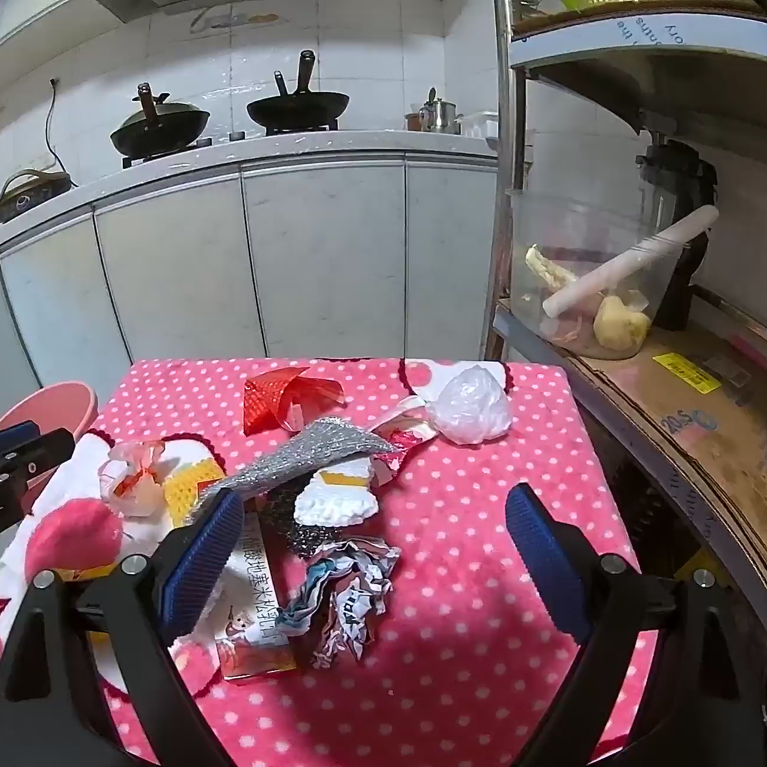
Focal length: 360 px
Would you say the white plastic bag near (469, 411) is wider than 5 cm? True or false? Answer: true
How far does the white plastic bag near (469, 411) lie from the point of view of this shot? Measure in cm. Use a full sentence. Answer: The distance between the lens and the white plastic bag near (469, 411) is 27.8 cm.
